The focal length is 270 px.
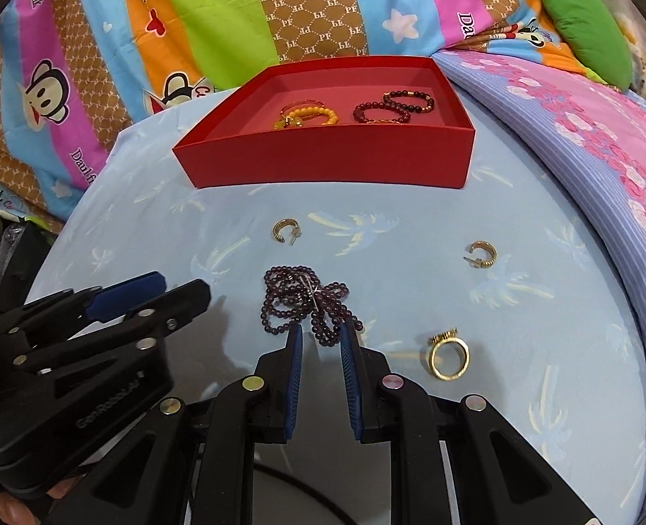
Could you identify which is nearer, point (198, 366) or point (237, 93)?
point (198, 366)

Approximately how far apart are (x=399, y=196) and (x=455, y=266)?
6.6 centimetres

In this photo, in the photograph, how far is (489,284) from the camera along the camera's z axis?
13.2cm

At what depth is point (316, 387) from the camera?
119 millimetres

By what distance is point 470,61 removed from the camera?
0.926ft

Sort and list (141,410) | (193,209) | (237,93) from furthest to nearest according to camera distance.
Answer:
(237,93) > (193,209) > (141,410)

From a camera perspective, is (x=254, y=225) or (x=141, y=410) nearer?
(x=141, y=410)

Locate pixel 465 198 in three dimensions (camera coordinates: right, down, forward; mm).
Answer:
(102, -45, 172)

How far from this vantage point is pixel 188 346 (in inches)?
5.63

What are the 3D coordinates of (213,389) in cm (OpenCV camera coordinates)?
(-5.8, 6.7, 12.5)

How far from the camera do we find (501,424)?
0.054 m

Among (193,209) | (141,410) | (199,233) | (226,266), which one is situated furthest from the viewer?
(193,209)

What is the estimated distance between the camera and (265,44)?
0.322 metres

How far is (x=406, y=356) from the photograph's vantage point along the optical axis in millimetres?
120

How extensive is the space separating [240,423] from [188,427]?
0.019 metres

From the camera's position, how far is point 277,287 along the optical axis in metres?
0.153

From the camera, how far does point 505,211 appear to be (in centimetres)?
15.9

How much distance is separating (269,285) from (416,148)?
0.417 feet

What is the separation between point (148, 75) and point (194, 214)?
40.9cm

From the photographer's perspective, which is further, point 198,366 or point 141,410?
point 198,366

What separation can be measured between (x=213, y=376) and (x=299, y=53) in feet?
1.423

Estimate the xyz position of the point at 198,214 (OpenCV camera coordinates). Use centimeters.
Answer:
(-10.7, -4.1, 21.4)

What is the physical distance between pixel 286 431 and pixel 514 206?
0.651ft
